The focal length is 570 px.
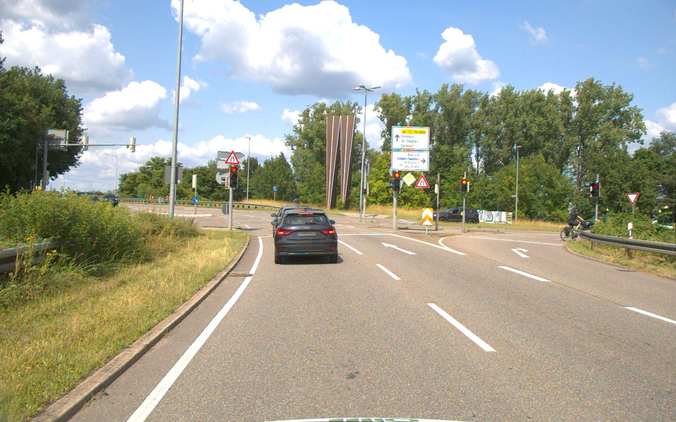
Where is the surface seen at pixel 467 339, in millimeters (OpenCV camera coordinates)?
(1487, 1506, 6810)

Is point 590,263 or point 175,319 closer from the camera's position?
point 175,319

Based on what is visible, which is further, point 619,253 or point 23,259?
point 619,253

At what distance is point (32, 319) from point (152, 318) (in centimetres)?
134

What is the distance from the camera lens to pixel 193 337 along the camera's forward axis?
22.1ft

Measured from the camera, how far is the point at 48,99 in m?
49.9

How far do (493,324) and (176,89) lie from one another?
15.7 metres

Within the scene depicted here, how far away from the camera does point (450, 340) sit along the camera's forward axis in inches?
264

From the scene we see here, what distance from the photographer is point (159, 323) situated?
22.9ft

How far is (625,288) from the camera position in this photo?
11547 millimetres

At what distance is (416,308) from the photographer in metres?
8.62

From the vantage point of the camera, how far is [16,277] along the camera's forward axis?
730cm

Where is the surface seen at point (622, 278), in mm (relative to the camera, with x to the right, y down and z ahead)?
(6573, 1598, 13412)

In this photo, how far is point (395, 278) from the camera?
1212cm

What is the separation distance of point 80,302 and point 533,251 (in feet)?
55.4

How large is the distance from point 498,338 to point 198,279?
593 cm

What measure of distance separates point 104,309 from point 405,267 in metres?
8.43

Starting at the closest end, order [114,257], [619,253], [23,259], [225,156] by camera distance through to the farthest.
[23,259] → [114,257] → [619,253] → [225,156]

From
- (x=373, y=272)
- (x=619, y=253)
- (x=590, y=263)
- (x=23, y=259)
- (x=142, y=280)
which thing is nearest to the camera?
(x=23, y=259)

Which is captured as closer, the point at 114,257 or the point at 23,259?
the point at 23,259

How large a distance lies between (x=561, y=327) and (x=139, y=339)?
5.24m

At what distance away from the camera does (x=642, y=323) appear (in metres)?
7.90

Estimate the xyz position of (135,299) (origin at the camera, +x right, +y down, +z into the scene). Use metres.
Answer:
(-2.97, 1.25, 8.10)
